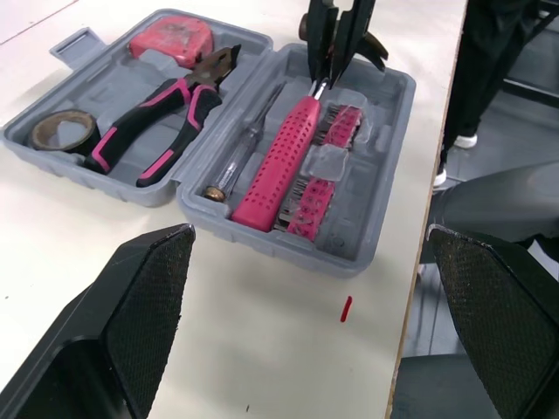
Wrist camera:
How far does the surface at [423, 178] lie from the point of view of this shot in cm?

Estimated at 25.6 centimetres.

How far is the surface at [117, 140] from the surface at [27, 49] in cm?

Approximately 16.9 centimetres.

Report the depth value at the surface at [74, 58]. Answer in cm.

Maybe 26.3 centimetres.

